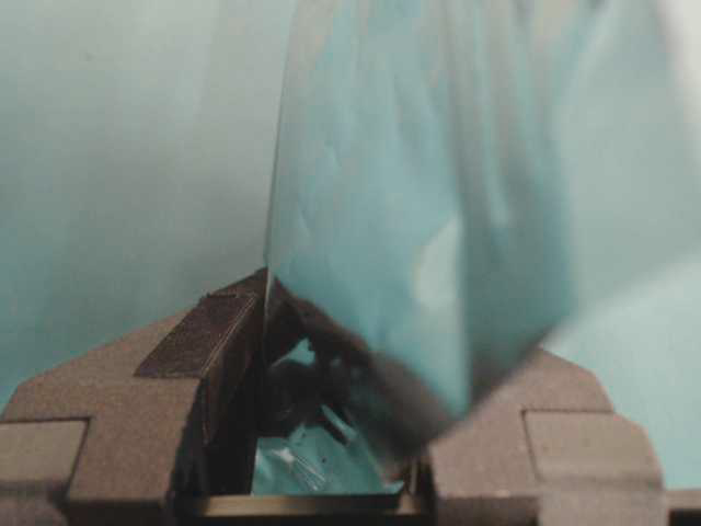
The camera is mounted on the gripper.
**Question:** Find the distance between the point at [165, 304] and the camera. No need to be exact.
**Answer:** 192 mm.

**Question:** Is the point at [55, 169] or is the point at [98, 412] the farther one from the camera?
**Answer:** The point at [55, 169].

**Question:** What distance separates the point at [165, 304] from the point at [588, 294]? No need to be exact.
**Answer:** 119 mm.

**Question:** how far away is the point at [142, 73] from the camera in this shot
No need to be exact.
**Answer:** 210 mm.

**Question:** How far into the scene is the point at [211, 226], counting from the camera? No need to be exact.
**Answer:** 199 mm.

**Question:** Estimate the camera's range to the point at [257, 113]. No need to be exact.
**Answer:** 211 mm.

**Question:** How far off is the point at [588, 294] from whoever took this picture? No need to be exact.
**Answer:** 199 mm.

